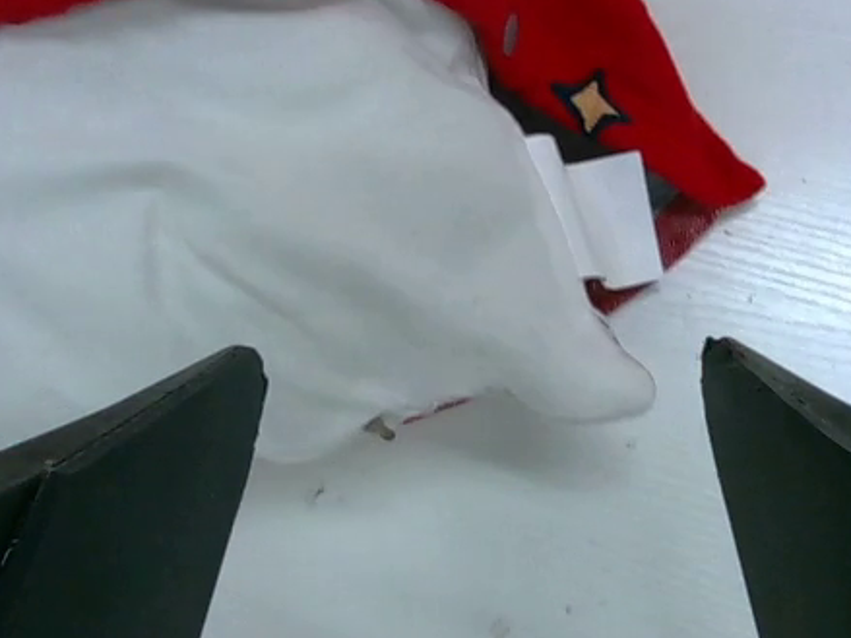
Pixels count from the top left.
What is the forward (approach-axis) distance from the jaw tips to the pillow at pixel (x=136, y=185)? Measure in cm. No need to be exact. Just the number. 5
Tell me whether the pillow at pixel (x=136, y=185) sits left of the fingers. yes
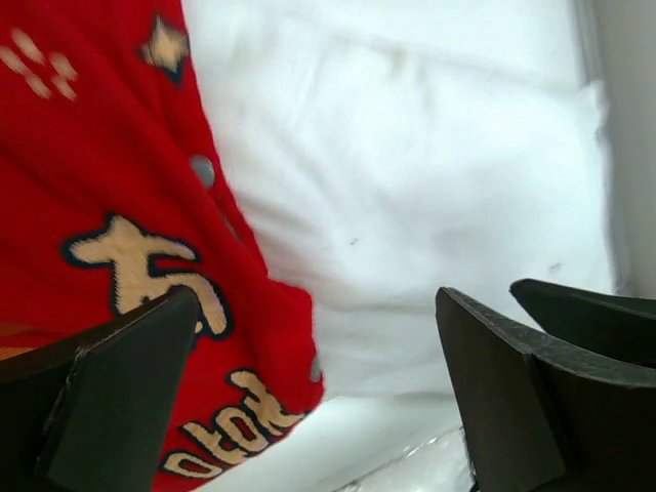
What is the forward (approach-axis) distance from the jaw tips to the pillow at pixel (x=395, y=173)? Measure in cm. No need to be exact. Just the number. 10
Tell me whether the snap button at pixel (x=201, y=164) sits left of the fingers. yes
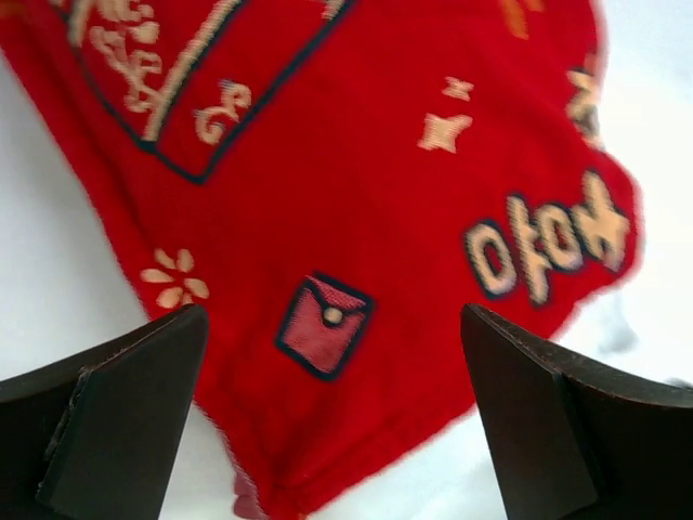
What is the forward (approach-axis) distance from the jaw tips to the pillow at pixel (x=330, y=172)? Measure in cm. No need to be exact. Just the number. 8
